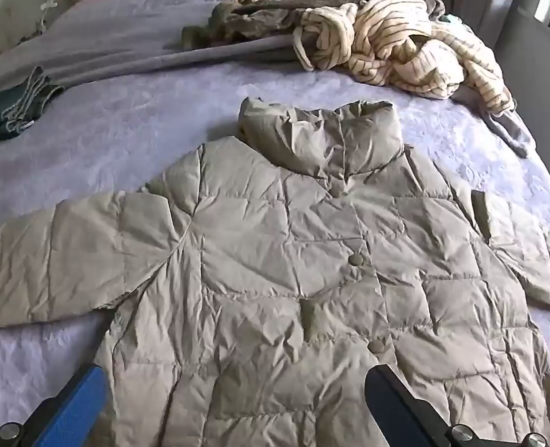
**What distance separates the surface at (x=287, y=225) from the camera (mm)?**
361 mm

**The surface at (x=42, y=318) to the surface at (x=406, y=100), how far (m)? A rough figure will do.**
0.73 m

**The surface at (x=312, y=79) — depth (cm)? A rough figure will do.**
60 cm

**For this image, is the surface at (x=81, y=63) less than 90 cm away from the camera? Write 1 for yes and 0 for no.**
1

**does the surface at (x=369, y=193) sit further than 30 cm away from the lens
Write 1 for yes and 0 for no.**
1

